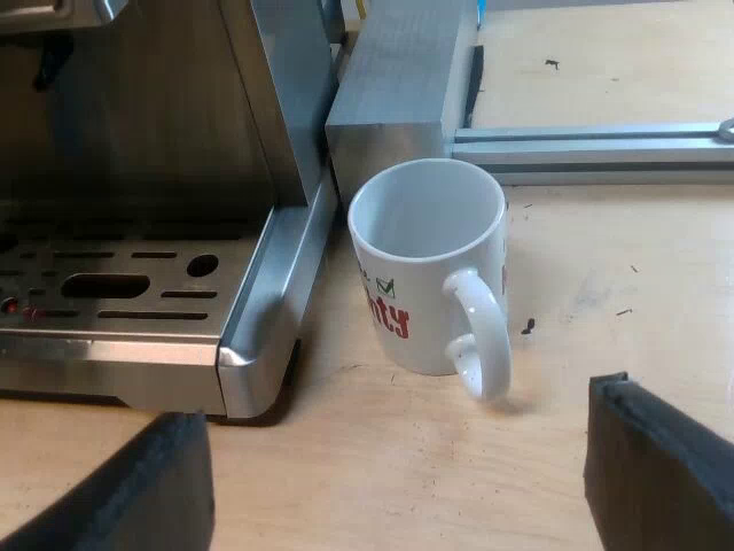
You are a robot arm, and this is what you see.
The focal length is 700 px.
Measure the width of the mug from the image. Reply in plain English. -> Looks like 7.7 centimetres.
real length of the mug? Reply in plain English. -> 12.0 centimetres.
